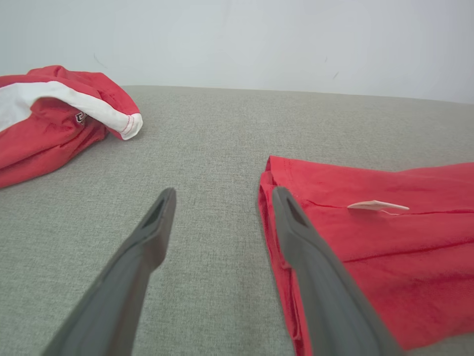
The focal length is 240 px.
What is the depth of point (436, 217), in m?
0.186
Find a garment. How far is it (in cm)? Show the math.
Location: (37, 114)
Endpoints: (10, 76), (42, 174)
Size in pixels = √((42 - 10)² + (174 - 76)²) = 103 px
True size ≈ 10.1 cm
Distance = focal length × true size / size in pixels = 240 × 10.1 / 103 = 23.5 cm
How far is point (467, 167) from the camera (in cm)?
22.6
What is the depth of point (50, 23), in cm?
54.2
